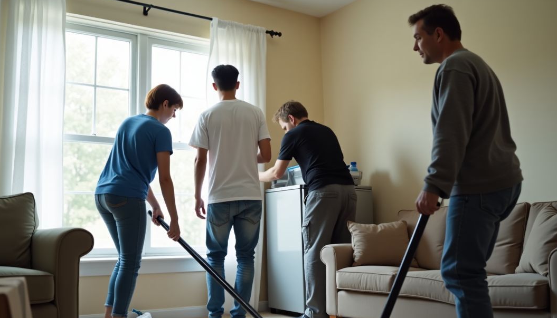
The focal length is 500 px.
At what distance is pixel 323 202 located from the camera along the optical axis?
11.1 feet

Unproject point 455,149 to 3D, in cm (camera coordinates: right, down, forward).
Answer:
(62, -3, 179)

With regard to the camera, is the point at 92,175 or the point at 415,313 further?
the point at 92,175

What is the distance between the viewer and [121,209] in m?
2.75

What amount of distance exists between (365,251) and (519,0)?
6.31 feet

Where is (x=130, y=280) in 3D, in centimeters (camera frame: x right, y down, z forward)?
(-83, 68, 276)

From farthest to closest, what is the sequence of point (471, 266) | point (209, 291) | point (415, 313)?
point (209, 291) → point (415, 313) → point (471, 266)

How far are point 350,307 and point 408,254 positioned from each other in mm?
1245

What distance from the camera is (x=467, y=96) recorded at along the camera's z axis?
184 centimetres

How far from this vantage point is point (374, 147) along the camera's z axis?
14.2ft

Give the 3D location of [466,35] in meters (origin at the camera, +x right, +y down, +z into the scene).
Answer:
(1.34, -0.89, 3.65)

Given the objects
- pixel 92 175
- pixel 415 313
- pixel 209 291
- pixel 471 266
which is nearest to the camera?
pixel 471 266

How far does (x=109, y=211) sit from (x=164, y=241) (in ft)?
3.85

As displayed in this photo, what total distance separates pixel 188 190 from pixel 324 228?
51.0 inches

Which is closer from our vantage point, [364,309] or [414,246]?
[414,246]

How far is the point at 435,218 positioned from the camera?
3.29 m

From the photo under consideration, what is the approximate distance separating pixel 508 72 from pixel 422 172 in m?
0.91

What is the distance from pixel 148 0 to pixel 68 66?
833 millimetres

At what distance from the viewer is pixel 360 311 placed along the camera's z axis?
116 inches

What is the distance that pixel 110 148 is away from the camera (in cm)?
382

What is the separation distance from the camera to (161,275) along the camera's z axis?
3.73 metres

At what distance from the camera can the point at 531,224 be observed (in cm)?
280

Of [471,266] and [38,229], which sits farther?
[38,229]
